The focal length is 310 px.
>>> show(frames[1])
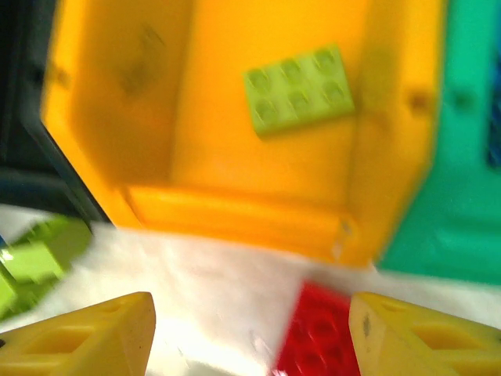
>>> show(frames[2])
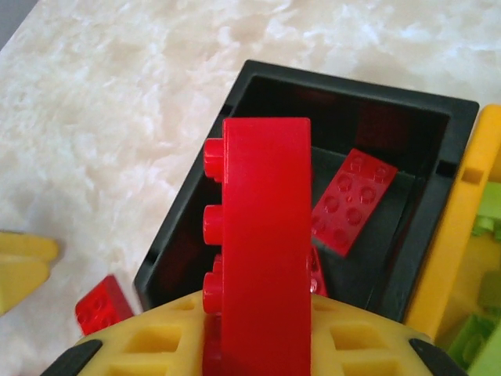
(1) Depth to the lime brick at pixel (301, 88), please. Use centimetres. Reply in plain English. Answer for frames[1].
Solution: Seen from the camera, the lime brick at pixel (301, 88) lies at a depth of 14.5 cm.
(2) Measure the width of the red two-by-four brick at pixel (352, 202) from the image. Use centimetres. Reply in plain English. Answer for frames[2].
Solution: A gripper closing on the red two-by-four brick at pixel (352, 202) needs an opening of about 3.1 cm.
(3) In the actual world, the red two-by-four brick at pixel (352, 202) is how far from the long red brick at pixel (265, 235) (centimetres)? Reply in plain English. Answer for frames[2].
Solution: Straight-line distance, the red two-by-four brick at pixel (352, 202) to the long red brick at pixel (265, 235): 14.2 cm.
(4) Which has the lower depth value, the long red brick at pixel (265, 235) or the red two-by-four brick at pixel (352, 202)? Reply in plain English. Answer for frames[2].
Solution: Depth-wise, of the long red brick at pixel (265, 235) and the red two-by-four brick at pixel (352, 202), the nearer is the long red brick.
